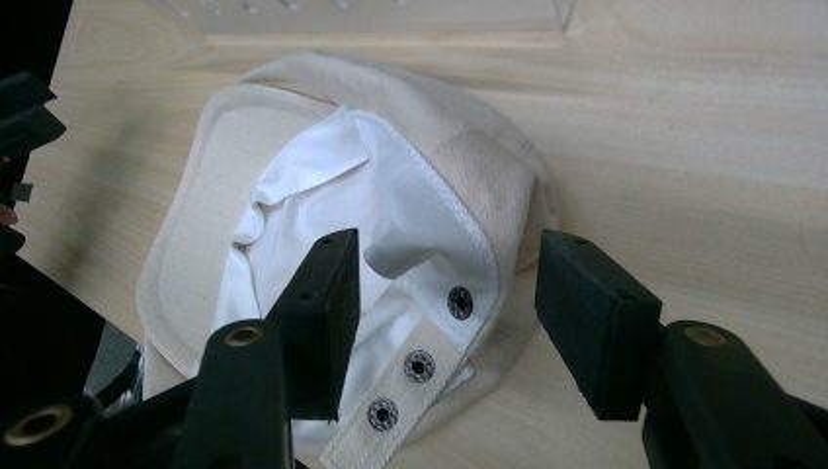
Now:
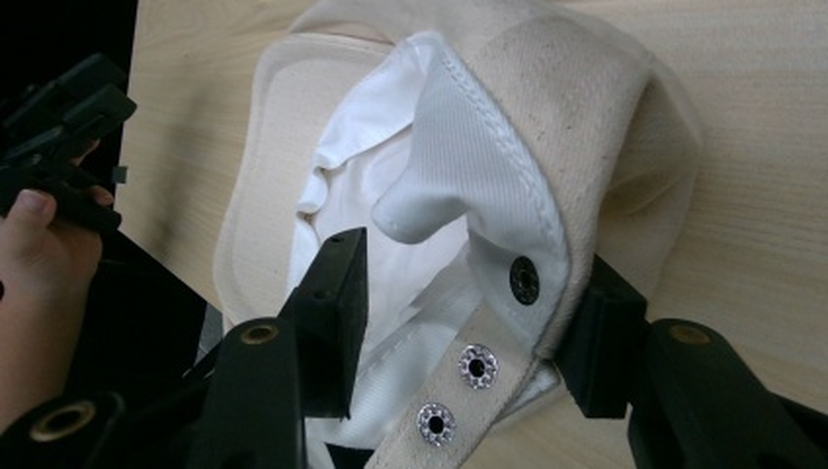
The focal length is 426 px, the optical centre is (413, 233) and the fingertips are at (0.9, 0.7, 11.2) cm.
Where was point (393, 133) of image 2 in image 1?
[328, 179]
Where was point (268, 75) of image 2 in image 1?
[215, 115]
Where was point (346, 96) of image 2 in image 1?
[289, 142]
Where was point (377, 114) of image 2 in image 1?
[317, 161]
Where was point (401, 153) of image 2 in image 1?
[334, 196]
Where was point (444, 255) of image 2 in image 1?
[380, 287]
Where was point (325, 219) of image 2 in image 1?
[259, 250]
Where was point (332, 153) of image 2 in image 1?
[272, 190]
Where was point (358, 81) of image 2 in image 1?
[301, 130]
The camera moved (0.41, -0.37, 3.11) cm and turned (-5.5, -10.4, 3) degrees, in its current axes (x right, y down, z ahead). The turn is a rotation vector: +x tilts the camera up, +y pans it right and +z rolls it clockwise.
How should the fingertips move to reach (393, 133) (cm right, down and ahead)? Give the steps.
Same point in image 1: (328, 179)
Lens distortion: small
With the camera's turn undone = (328, 179) rotated by (5.5, 10.4, -3) degrees = (402, 141)
Disparity in x = 402 - 393 = 9 px, too small to triangulate
Depth by eye ≈ 20.9 cm
Right of the camera = (x - centre x) · depth / focal length = (393 - 413) · 20.9 / 426 = -1.0 cm
Down from the camera = (y - centre y) · depth / focal length = (133 - 233) · 20.9 / 426 = -4.9 cm
From the fingertips = (right, down, depth) - fingertips = (-1.0, -4.9, 20.9) - (0.9, 0.7, 11.2) = (-1.9, -5.6, 9.7) cm
Between the fingers? no
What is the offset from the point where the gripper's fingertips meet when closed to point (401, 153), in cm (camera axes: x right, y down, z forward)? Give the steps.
Same point in image 1: (334, 196)
Lens distortion: small
With the camera's turn undone = (334, 196) rotated by (5.5, 10.4, -3) degrees = (409, 157)
Disparity in x = 409 - 401 = 8 px, too small to triangulate
Depth by eye ≈ 21.0 cm
Right of the camera = (x - centre x) · depth / focal length = (401 - 413) · 21.0 / 426 = -0.6 cm
Down from the camera = (y - centre y) · depth / focal length = (153 - 233) · 21.0 / 426 = -3.9 cm
From the fingertips = (right, down, depth) - fingertips = (-0.6, -3.9, 21.0) - (0.9, 0.7, 11.2) = (-1.5, -4.6, 9.8) cm
Between the fingers? no
